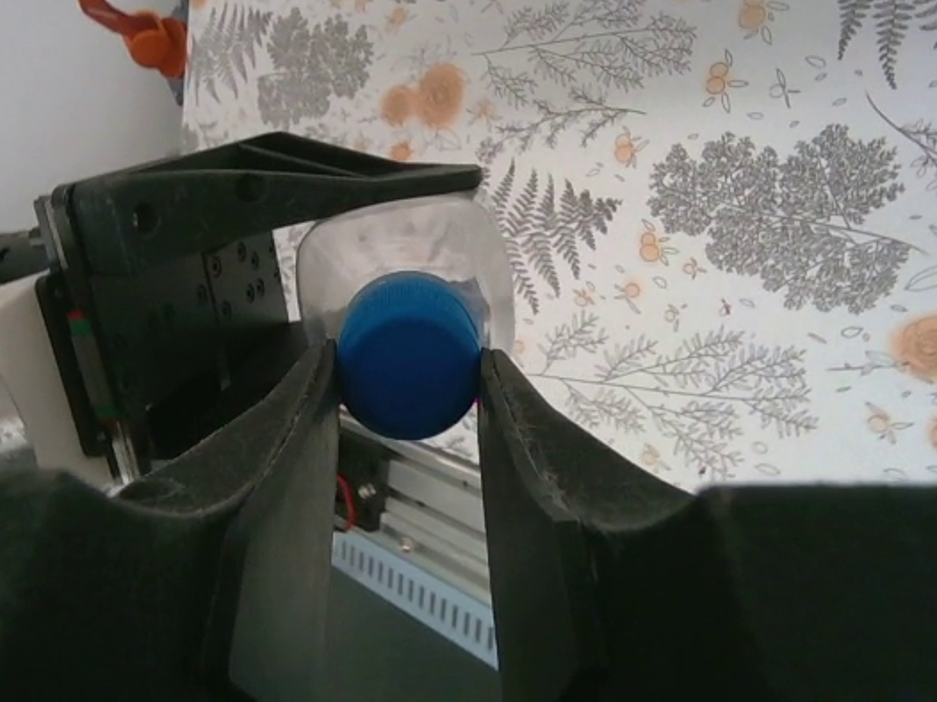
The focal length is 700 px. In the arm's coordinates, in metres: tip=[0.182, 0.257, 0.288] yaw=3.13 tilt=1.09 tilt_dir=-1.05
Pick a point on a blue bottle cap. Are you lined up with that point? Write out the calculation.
Blue bottle cap: at (408, 357)
Going straight down, the gripper lands at: (412, 361)
Error right in the picture ≈ 0.010 m
Error up in the picture ≈ 0.003 m
Picture right, in the arm's axes = (cos(yaw), sin(yaw)) = (cos(3.13), sin(3.13)) = (-1.000, 0.012)
Picture up, in the arm's axes = (-sin(yaw), cos(yaw)) = (-0.012, -1.000)
Move = error right * picture right + error up * picture up = 0.010 * (-1.000, 0.012) + 0.003 * (-0.012, -1.000) = (-0.010, -0.003) m
Target = tip + move = (0.182, 0.257) + (-0.010, -0.003) = (0.172, 0.254) m
Length of the move = sqrt((-0.010)^2 + (-0.003)^2) = 0.010 m
Lined up (within 0.02 m)? 0.010 < 0.02, so yes
